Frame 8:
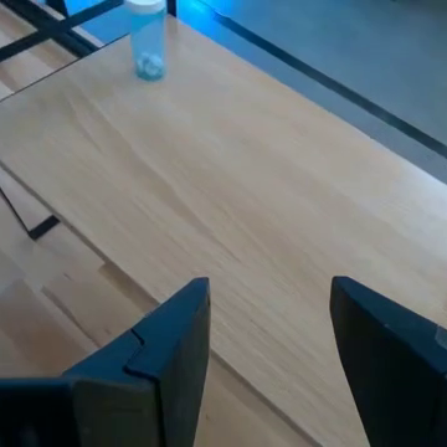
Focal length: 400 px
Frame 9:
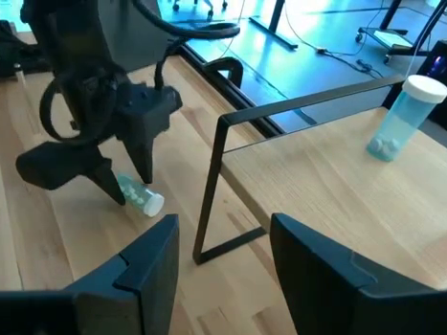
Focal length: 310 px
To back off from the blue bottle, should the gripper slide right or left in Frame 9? left
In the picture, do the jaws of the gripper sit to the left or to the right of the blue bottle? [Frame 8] right
